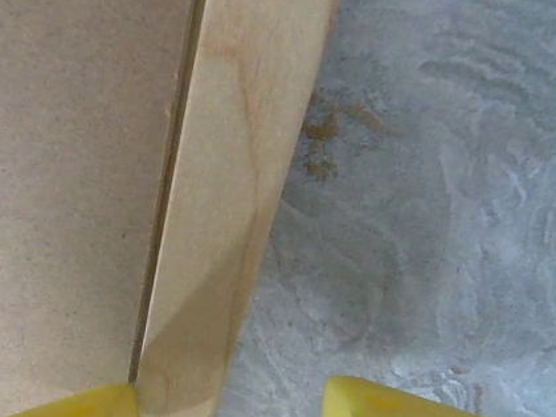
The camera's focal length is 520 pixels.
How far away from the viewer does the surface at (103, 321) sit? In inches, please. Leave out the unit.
3.6

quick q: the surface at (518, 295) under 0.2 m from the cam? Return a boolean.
True

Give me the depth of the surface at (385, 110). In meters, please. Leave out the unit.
0.082

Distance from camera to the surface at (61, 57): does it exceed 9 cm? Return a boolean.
False

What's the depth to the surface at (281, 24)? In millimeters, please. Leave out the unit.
63

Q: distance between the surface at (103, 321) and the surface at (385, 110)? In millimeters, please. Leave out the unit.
61

